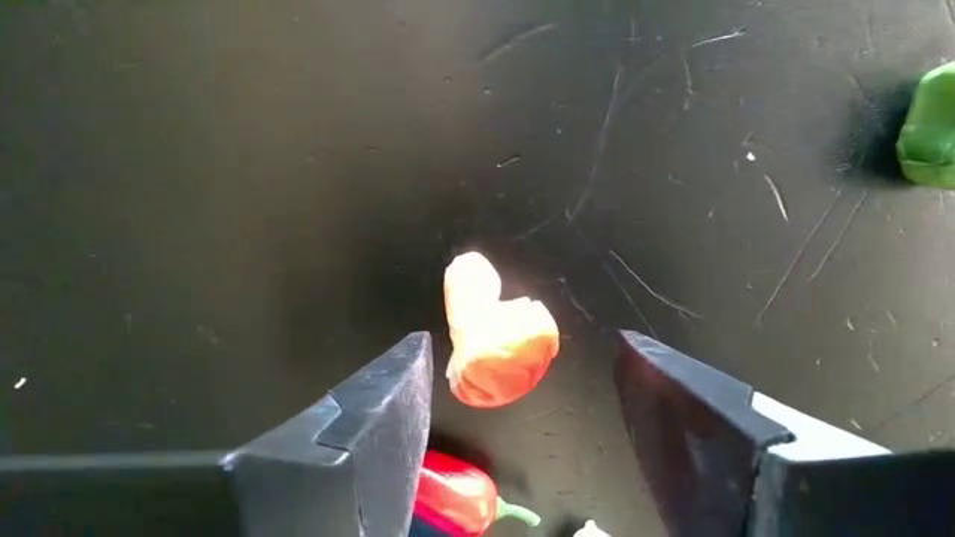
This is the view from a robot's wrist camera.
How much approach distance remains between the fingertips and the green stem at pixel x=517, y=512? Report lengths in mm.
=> That'd be 7 millimeters.
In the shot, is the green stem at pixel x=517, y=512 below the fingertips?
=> Yes.
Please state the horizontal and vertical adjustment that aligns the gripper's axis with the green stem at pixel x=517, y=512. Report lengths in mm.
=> Go 1 millimeter to the left and 55 millimeters down.
